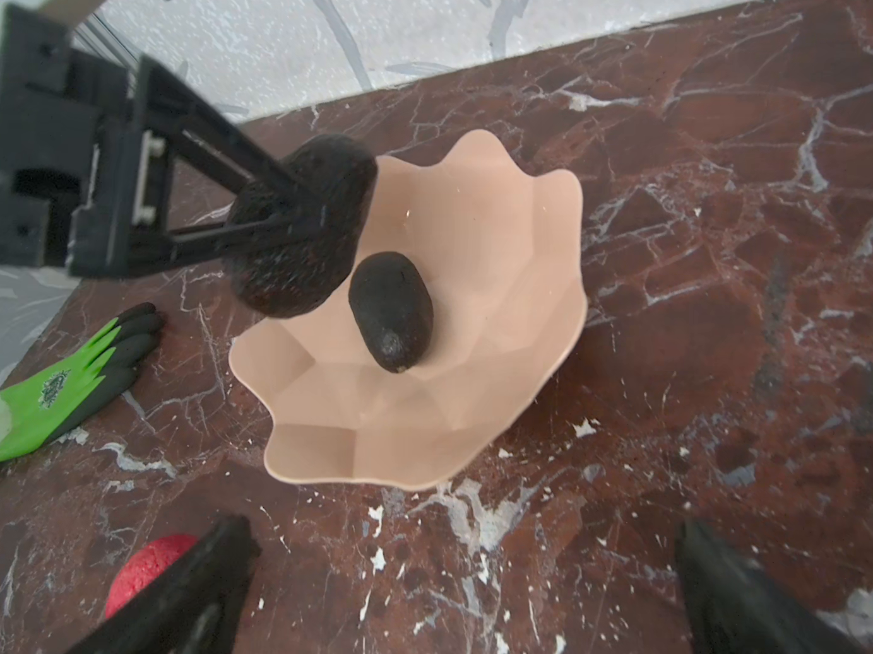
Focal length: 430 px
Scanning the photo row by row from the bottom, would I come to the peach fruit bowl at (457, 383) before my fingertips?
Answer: No.
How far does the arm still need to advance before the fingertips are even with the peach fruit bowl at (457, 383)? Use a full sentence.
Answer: Looking down the gripper's axis, the fingertips are behind the peach fruit bowl at (457, 383) by 6.5in.
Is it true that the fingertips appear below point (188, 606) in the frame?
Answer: No.
